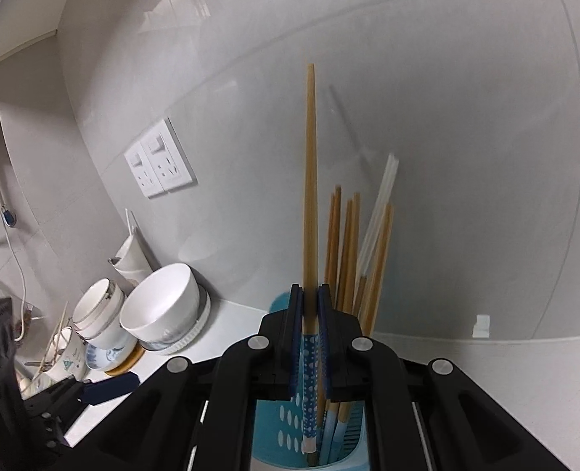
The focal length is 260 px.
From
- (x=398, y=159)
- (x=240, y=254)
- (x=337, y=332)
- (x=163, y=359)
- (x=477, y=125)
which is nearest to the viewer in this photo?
(x=337, y=332)

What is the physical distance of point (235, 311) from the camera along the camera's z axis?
445 millimetres

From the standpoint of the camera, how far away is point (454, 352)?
0.23 meters

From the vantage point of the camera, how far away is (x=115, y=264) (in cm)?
48.8

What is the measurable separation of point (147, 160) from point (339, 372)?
36.6 cm

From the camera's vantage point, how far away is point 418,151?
0.502ft

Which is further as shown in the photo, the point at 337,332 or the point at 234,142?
the point at 234,142

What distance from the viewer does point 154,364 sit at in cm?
39.6

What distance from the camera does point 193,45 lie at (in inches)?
7.22

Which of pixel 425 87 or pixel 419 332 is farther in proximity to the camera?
pixel 419 332

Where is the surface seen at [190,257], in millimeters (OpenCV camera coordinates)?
(-181, 40, 446)

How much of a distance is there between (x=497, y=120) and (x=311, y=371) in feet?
0.60

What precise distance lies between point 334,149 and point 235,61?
114 mm

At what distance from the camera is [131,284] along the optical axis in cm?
53.1

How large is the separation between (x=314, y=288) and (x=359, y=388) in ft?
0.20

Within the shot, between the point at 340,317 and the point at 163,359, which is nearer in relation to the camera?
the point at 340,317

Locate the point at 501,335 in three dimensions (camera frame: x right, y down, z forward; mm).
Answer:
(230, 114, 200)

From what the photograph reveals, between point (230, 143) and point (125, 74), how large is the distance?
21.8cm

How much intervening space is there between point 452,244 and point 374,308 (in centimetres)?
9.2

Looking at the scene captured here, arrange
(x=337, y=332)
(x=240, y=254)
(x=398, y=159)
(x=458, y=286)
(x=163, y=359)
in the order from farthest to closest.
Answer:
(x=163, y=359), (x=240, y=254), (x=458, y=286), (x=398, y=159), (x=337, y=332)

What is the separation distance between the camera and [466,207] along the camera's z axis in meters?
0.16

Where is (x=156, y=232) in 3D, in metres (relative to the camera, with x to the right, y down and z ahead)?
(-0.267, -0.004, 0.470)

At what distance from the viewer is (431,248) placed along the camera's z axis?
0.19 metres
